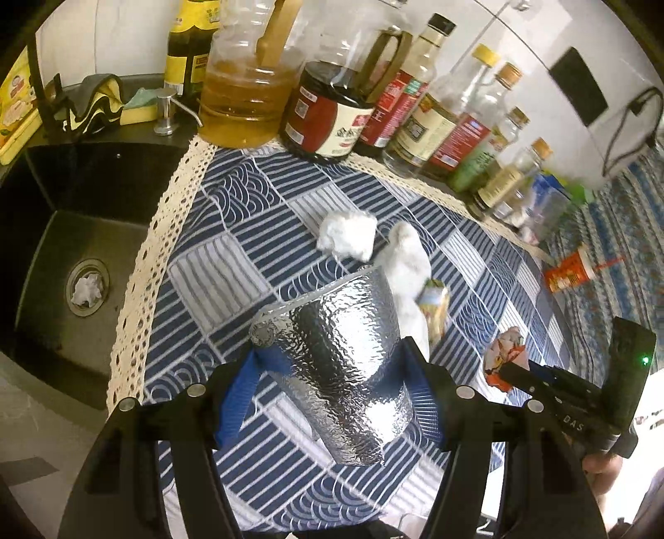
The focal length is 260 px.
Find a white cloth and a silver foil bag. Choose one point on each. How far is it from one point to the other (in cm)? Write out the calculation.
White cloth: pixel (347, 234), depth: about 23.9 cm
Silver foil bag: pixel (326, 345), depth: about 9.0 cm
Offset across the image: about 6.6 cm
Depth offset = 23.9 - 9.0 = 14.9 cm
Straight-line distance = sqrt(offset across the image^2 + depth offset^2) = sqrt(6.6^2 + 14.9^2) = 16.3 cm
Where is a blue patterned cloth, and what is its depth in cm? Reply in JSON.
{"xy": [245, 253], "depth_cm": 23.0}
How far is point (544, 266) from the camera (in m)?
0.487
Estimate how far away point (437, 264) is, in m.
0.320
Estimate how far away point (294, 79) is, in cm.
23.2
